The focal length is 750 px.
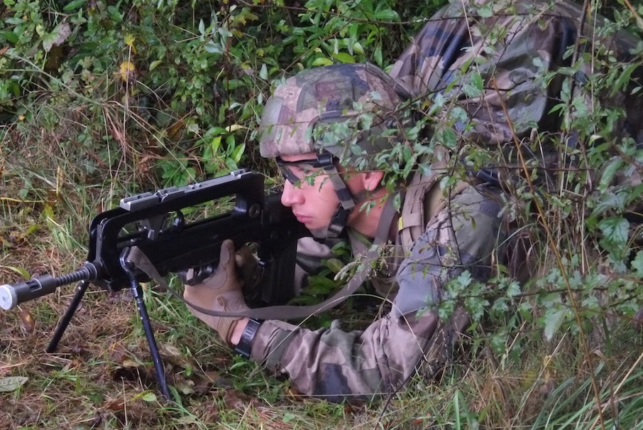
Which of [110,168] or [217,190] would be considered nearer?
[217,190]

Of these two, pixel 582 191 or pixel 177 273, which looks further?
pixel 177 273

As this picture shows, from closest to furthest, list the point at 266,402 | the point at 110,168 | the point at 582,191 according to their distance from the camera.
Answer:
the point at 582,191, the point at 266,402, the point at 110,168

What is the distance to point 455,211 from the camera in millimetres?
2469

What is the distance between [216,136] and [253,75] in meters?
0.42

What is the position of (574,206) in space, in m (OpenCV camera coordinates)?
(0.75, -0.03, 2.23)

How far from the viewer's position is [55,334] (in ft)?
10.0

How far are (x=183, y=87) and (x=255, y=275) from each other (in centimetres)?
137

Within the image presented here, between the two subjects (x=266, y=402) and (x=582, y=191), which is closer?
(x=582, y=191)

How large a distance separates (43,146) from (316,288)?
1.82 m

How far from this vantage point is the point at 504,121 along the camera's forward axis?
8.59 feet

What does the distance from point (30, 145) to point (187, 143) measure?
91 centimetres

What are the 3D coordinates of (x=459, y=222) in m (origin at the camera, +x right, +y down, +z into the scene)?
(0.50, 0.03, 2.70)

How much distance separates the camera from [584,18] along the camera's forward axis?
246 cm

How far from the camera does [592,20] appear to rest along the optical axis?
2.68 meters

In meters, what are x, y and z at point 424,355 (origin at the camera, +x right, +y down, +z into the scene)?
(0.37, 0.51, 2.73)

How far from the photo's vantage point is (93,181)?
13.9ft

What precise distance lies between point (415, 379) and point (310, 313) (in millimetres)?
628

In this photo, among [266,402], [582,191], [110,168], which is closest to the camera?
[582,191]

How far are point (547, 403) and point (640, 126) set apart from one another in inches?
43.5

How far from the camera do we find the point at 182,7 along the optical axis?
446cm

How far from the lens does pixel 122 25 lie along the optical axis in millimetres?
4362

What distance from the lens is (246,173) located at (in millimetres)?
3163
